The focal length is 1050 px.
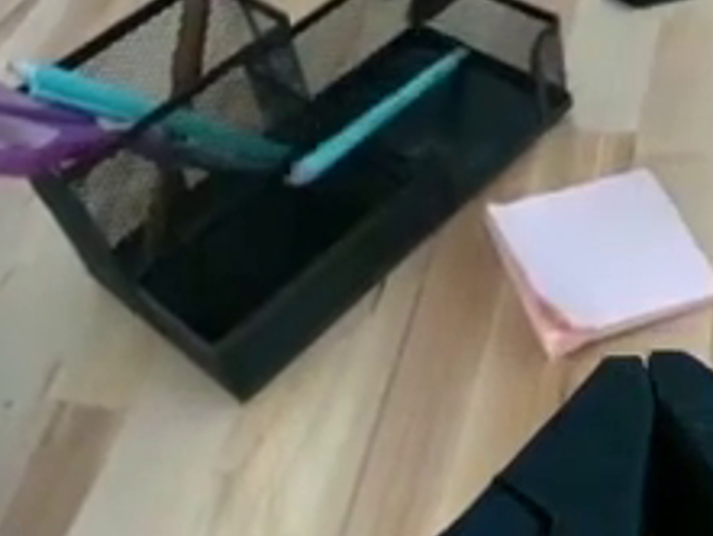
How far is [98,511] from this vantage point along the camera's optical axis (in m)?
0.407

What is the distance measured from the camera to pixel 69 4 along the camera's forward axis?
0.621 metres

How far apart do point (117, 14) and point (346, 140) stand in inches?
8.19

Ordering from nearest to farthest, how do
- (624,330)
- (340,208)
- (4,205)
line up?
1. (624,330)
2. (340,208)
3. (4,205)

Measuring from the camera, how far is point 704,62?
0.491 meters

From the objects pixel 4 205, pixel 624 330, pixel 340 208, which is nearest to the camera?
pixel 624 330

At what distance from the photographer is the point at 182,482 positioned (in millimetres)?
406

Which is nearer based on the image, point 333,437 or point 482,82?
point 333,437

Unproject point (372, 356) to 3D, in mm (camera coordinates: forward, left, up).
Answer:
(423, -8, -35)

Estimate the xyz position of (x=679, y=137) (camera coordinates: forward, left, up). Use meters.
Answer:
(0.463, -0.149, 0.060)

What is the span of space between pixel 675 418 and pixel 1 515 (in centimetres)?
37.2

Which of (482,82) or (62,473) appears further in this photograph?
(482,82)

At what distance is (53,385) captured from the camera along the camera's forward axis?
1.472 feet

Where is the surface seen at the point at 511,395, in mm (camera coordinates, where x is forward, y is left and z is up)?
(398, -60, -49)

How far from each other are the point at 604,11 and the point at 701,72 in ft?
0.231

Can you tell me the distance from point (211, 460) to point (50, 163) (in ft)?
0.405

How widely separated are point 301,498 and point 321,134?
0.529ft

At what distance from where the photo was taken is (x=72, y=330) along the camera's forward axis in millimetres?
464

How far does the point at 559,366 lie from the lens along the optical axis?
40.0cm

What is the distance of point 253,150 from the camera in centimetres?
44.3

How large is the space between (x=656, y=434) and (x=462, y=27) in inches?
17.42

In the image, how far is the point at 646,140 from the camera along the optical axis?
46.6cm
